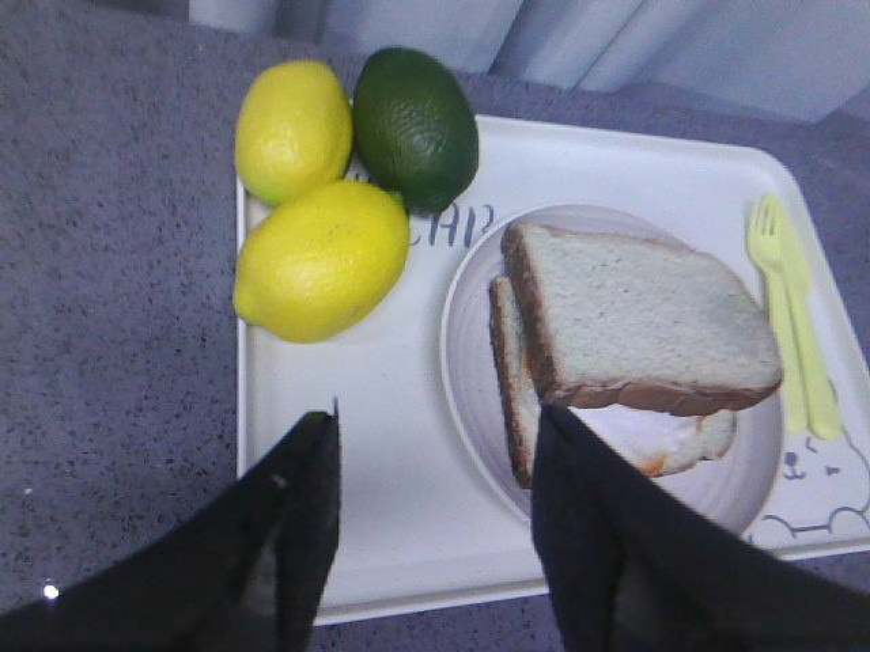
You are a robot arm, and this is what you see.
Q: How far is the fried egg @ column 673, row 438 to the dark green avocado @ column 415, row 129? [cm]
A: 20.7
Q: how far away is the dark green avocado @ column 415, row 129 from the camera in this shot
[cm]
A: 32.6
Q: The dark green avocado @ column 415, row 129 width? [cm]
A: 7.6
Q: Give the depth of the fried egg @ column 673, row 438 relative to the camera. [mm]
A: 349
